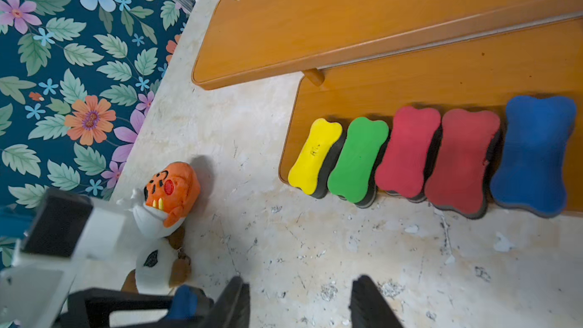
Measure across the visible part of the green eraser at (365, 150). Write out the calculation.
Actual size ≈ 7.0 cm
Opposite edges: (346, 199), (377, 120)
Apparent size = √((377 − 346)² + (199 − 120)²) = 85 px
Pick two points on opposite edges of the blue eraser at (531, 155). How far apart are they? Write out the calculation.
Actual size ≈ 6.9 cm
Opposite edges: (526, 209), (538, 98)
Apparent size = √((538 − 526)² + (209 − 98)²) = 112 px
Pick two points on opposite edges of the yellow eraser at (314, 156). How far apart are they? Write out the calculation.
Actual size ≈ 7.0 cm
Opposite edges: (304, 192), (325, 120)
Apparent size = √((325 − 304)² + (192 − 120)²) = 75 px
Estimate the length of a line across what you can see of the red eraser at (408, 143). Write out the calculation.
Actual size ≈ 6.8 cm
Opposite edges: (397, 193), (417, 108)
Apparent size = √((417 − 397)² + (193 − 108)²) = 87 px
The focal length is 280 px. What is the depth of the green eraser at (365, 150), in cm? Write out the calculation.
Depth = focal length × actual size ÷ apparent size = 280 × 7.0 ÷ 85 = 23.1 cm
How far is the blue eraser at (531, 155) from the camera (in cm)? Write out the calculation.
Depth = focal length × actual size ÷ apparent size = 280 × 6.9 ÷ 112 = 17.2 cm
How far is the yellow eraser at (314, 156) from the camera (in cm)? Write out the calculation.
Depth = focal length × actual size ÷ apparent size = 280 × 7.0 ÷ 75 = 26.1 cm
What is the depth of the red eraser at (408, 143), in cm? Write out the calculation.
Depth = focal length × actual size ÷ apparent size = 280 × 6.8 ÷ 87 = 21.9 cm
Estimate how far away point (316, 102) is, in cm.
33.1
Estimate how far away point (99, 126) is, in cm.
65.8
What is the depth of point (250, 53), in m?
0.198
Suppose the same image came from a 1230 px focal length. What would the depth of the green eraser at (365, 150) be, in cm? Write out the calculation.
Depth = focal length × actual size ÷ apparent size = 1230 × 7.0 ÷ 85 = 101.3 cm
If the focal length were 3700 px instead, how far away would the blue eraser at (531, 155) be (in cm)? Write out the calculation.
Depth = focal length × actual size ÷ apparent size = 3700 × 6.9 ÷ 112 = 227.9 cm
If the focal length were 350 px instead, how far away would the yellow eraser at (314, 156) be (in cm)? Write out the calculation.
Depth = focal length × actual size ÷ apparent size = 350 × 7.0 ÷ 75 = 32.7 cm
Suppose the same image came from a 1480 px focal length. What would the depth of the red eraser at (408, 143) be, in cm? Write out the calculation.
Depth = focal length × actual size ÷ apparent size = 1480 × 6.8 ÷ 87 = 115.7 cm
